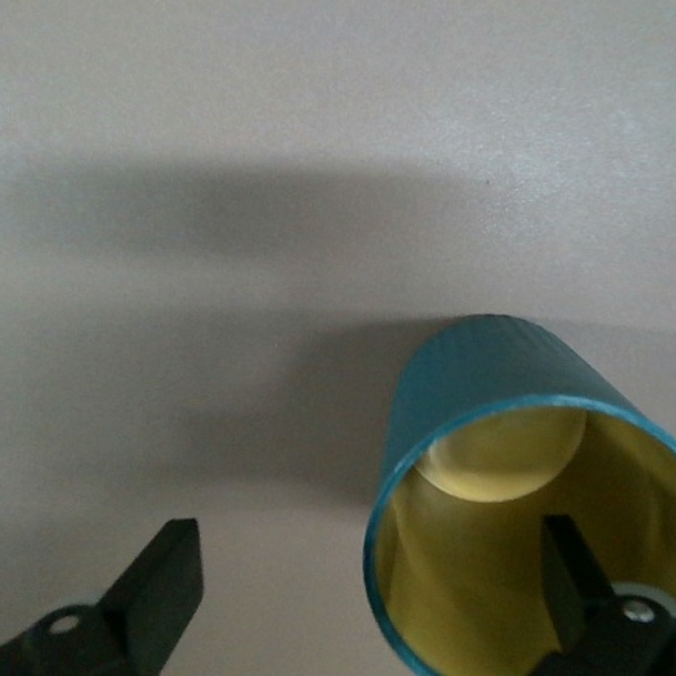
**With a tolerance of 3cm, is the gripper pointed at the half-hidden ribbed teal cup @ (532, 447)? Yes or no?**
No.

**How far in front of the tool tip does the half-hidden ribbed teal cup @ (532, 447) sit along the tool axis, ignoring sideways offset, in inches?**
2.4in.

